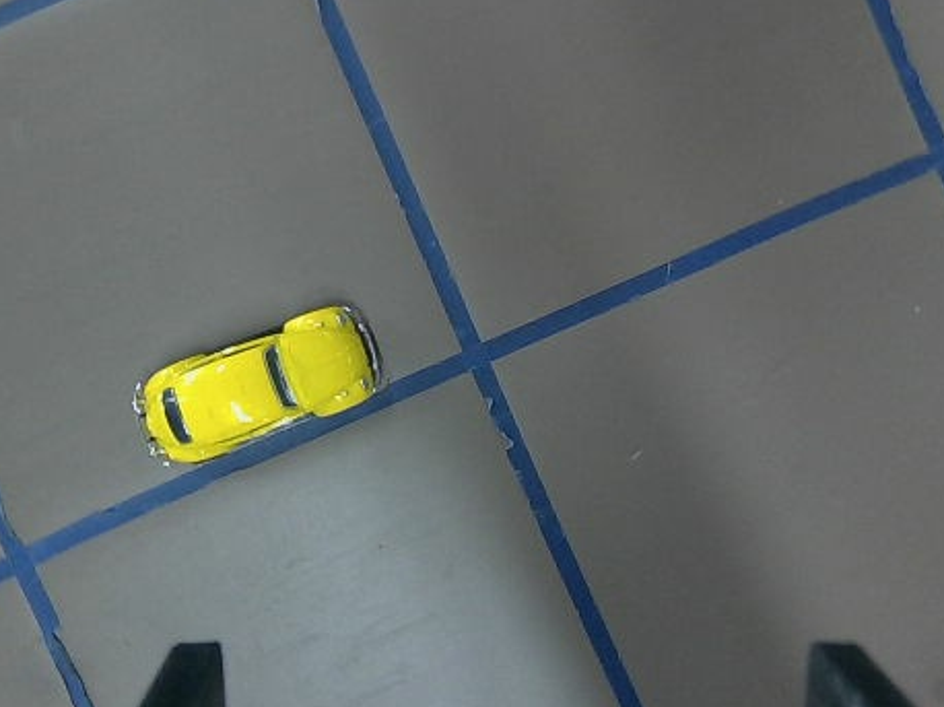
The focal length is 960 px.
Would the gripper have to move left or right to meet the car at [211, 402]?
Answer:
left
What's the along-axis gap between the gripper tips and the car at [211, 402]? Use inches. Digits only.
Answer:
10.2
